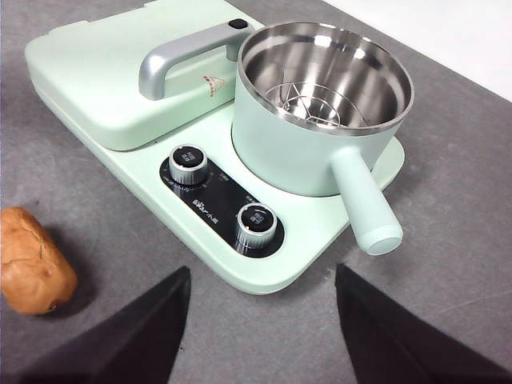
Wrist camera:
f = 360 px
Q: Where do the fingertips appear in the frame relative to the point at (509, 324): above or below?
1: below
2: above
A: 2
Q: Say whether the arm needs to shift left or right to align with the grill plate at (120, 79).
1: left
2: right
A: 1
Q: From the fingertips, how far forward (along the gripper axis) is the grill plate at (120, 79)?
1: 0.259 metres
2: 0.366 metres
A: 1
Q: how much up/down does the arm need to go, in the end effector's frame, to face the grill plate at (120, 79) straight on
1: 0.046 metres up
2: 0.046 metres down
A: 1
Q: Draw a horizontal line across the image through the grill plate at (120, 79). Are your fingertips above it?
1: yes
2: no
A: 2
